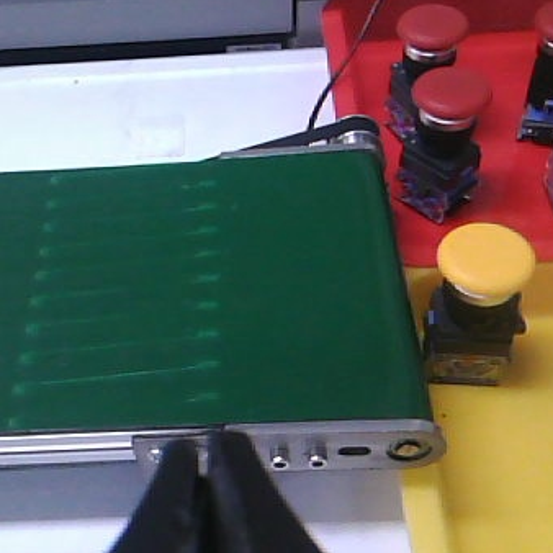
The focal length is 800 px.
Check this for me: is the yellow button at (486, 257) wider than 7 centimetres? (yes/no)
No.

Does the red button at (431, 26) have a width larger than 6 centimetres? (yes/no)
No.

Considering only horizontal position, should the red button at (431, 26) be moved right or left to be centred in the frame?
Left.

with the red button at (431, 26) as reference, is the yellow button at (486, 257) up or down in the image
Down.

